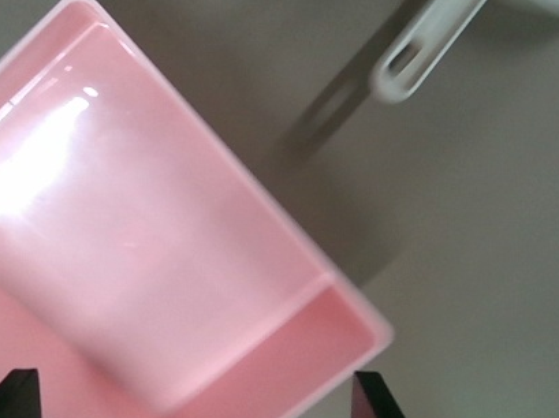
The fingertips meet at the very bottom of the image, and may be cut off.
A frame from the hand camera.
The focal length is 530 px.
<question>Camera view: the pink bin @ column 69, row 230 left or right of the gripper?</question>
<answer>Left</answer>
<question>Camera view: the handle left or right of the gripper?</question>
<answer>Right</answer>
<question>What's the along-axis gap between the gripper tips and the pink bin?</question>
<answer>28.0cm</answer>
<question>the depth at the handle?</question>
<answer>36.1cm</answer>
